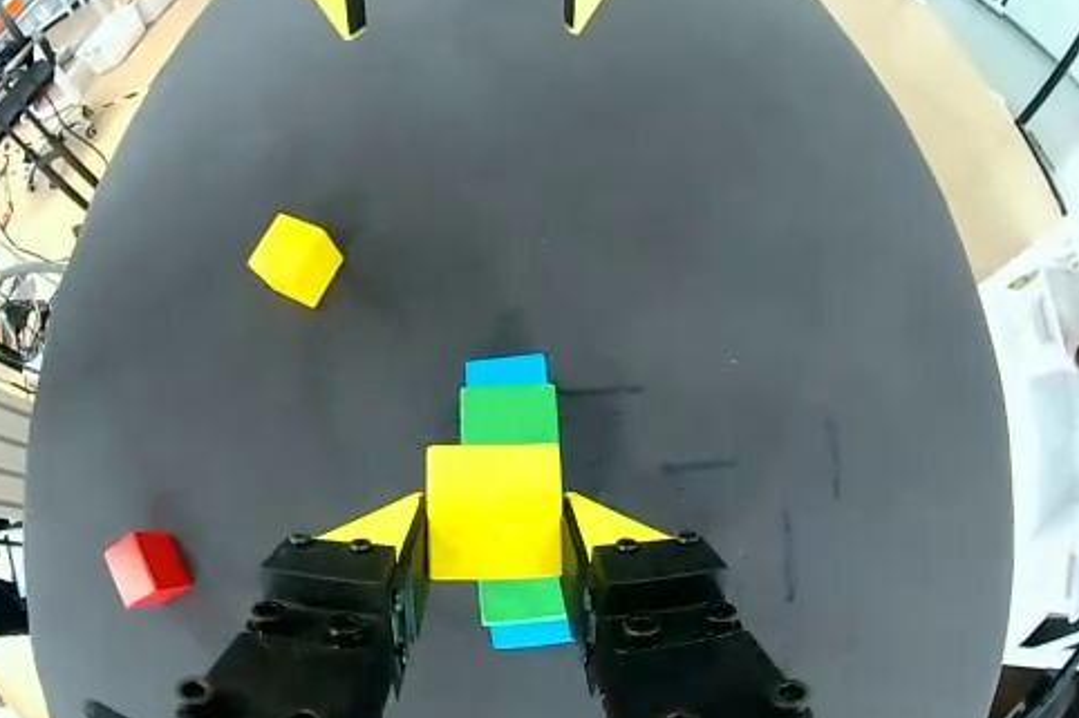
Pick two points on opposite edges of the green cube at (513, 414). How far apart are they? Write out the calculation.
True span ≈ 2.8 cm
Endpoints: (462, 414), (556, 414)
Apparent span = 556 - 462 = 94 px
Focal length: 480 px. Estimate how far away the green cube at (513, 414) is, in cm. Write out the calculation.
Depth = focal length × true span / apparent span = 480 × 2.8 / 94 = 14.3 cm
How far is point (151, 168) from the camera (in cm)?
26.6
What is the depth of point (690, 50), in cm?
28.8
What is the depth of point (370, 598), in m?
0.068
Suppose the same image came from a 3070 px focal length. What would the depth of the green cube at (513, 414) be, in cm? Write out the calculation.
Depth = focal length × true span / apparent span = 3070 × 2.8 / 94 = 91.4 cm
